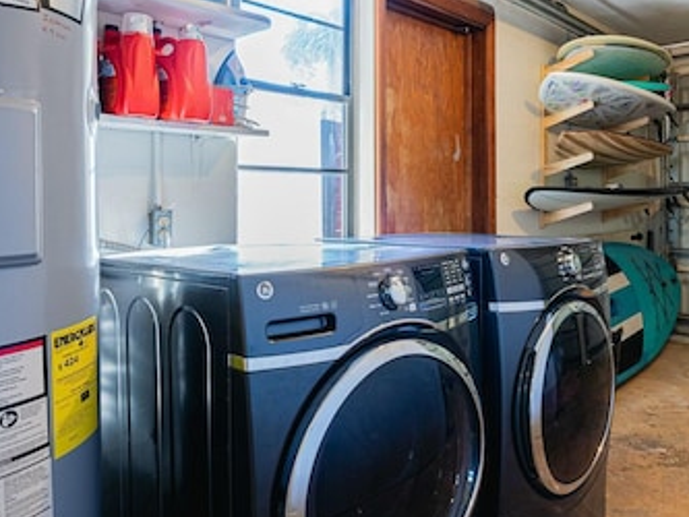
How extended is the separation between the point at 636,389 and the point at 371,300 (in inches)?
122

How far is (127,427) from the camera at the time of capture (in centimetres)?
128

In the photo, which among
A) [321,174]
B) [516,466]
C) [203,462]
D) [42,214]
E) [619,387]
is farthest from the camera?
[619,387]

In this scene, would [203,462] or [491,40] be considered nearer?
[203,462]

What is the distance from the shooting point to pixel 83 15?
3.33ft

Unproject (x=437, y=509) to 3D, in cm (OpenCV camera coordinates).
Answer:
(21, 55, 139)

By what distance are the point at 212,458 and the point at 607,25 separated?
4.35 metres

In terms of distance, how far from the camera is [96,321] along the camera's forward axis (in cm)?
112

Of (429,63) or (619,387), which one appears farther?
(619,387)

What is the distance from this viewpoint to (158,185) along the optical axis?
6.23 ft

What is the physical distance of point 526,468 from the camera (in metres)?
1.60

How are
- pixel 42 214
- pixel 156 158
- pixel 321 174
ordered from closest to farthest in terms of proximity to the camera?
pixel 42 214, pixel 156 158, pixel 321 174

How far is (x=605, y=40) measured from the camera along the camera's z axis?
343 cm

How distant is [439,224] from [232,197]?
56.2 inches

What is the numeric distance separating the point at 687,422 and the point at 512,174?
160 cm

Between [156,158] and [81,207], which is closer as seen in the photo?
[81,207]

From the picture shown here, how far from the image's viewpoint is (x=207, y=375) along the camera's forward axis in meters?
1.09

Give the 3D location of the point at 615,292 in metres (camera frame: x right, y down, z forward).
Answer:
(1.72, 0.21, 3.75)

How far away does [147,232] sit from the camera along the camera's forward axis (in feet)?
6.19

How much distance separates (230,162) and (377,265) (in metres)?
1.02

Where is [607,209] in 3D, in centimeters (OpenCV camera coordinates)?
(198, -37, 441)

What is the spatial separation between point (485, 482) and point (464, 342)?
0.40 m

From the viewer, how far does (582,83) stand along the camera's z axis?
3404mm
